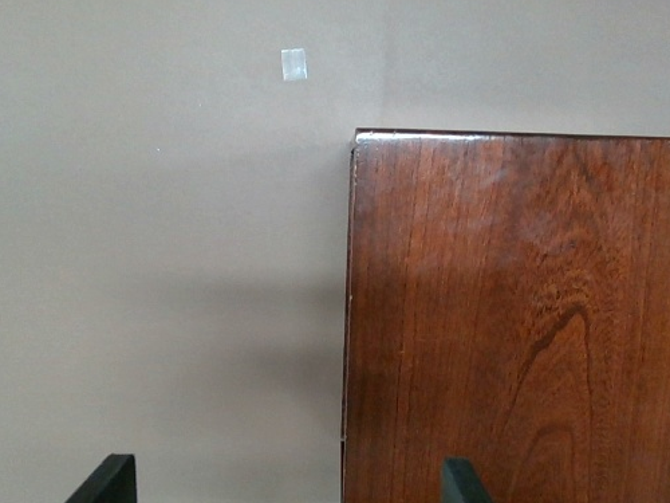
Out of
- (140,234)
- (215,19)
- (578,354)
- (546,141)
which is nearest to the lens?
(546,141)

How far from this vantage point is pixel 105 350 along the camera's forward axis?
0.580 m

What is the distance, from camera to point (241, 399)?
59.0 cm

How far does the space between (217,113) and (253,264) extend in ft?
0.529

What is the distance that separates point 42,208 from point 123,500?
19.61 inches

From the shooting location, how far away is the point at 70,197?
549 mm

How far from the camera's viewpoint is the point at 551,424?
0.369m

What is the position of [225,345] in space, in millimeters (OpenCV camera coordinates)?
(-123, 106, 578)

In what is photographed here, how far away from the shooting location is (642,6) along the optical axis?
0.515m

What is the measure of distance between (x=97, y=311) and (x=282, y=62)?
337 mm

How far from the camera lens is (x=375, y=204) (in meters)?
0.344

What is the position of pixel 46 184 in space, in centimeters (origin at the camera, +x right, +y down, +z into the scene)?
(-30.8, -7.1, 54.6)

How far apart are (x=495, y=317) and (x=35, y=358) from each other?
0.514m

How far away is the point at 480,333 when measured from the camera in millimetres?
357

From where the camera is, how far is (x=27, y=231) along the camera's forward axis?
556mm

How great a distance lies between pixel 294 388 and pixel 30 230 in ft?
1.111

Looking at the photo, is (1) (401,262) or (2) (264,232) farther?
(2) (264,232)

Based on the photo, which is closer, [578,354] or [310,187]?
[578,354]

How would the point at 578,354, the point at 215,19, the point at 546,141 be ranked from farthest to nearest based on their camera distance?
the point at 215,19 > the point at 578,354 > the point at 546,141

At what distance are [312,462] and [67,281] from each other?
1.143ft

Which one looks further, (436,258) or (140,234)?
(140,234)

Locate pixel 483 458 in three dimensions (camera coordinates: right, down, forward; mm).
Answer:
(108, 150, 373)

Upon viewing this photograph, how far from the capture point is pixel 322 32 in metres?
0.519
